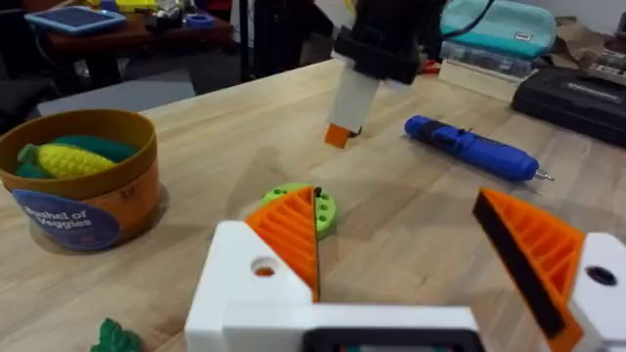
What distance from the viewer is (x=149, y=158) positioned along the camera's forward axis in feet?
1.135

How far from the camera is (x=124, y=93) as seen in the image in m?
1.220

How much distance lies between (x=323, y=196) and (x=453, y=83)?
1.921 feet

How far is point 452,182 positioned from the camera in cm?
51.1

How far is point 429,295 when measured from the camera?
34.6cm

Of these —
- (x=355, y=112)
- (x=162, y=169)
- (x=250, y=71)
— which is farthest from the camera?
(x=250, y=71)

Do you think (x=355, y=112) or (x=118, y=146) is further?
(x=118, y=146)

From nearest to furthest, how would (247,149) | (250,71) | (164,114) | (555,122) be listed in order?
(247,149), (164,114), (555,122), (250,71)

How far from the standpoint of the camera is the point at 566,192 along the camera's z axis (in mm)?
512

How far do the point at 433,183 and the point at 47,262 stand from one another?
0.464 m

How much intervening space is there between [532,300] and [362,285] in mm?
241

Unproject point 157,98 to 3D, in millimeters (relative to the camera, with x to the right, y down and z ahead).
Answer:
(-519, -278, 1216)

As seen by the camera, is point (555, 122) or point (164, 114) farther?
point (555, 122)

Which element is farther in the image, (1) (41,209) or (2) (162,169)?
(2) (162,169)

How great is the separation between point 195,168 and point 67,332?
246mm

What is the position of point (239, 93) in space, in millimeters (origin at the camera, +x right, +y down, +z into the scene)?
(-140, -170, 704)

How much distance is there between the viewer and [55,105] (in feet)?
3.645

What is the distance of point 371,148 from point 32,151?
1.411 ft

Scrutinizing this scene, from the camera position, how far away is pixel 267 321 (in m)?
0.084

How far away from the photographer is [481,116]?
70.6 cm

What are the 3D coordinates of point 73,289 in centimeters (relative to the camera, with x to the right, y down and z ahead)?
(-21.3, 10.0, 32.1)

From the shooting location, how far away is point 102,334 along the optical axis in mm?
266

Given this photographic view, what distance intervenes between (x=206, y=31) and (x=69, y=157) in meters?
1.254
